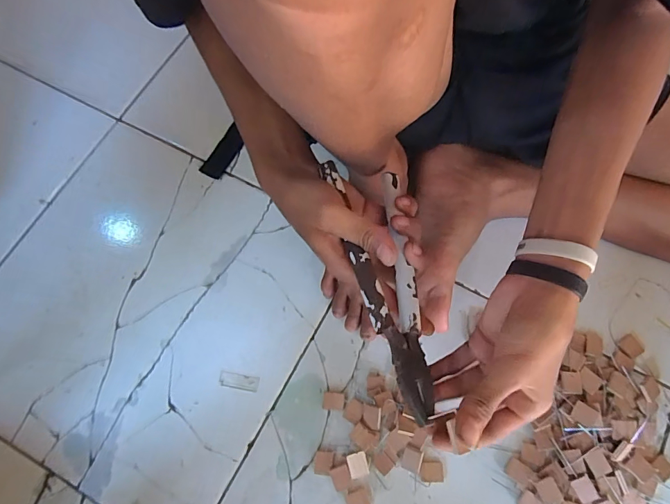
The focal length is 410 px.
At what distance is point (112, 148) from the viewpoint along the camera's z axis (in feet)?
1.99

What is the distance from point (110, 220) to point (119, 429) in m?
0.26

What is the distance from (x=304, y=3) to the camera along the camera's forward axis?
118mm

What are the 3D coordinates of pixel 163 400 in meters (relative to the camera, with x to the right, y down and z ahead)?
(-0.194, 0.172, 0.485)

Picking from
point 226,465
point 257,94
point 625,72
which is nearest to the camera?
point 625,72

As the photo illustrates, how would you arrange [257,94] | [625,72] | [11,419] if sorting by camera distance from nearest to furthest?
[625,72] → [257,94] → [11,419]

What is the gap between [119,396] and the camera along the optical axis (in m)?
0.49

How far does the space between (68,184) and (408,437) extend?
550 millimetres

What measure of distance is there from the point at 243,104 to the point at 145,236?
266mm

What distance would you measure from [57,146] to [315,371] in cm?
47.6

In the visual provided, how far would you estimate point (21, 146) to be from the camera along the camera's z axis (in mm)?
611

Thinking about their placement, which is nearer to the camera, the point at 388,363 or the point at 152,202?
the point at 388,363

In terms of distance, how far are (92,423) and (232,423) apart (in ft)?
0.53

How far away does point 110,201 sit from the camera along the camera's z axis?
0.58m

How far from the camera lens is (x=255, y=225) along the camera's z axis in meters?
0.54

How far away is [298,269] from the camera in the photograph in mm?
514

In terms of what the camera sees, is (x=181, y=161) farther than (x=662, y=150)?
Yes

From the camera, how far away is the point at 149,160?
23.20 inches

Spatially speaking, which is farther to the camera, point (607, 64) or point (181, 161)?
point (181, 161)

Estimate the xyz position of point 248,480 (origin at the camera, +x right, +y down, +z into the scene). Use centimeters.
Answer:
(-9.2, 24.9, 44.4)

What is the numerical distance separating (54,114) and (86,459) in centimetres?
46.3

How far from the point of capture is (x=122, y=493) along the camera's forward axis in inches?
18.03

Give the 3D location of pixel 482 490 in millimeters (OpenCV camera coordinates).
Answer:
(157, 254, 405)
